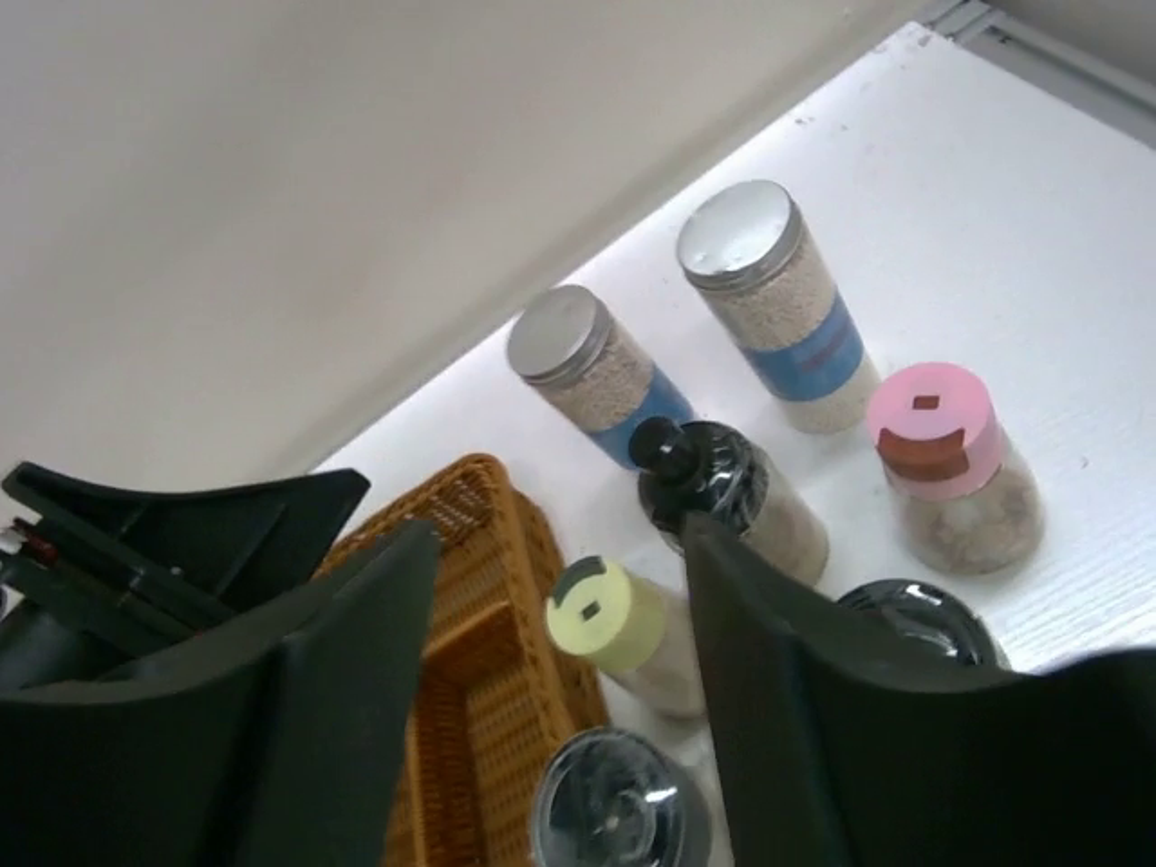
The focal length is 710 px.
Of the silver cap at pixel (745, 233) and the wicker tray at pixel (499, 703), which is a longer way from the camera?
The wicker tray.
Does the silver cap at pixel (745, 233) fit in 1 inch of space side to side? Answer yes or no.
No.
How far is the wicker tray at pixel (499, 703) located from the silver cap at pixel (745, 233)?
32 centimeters.
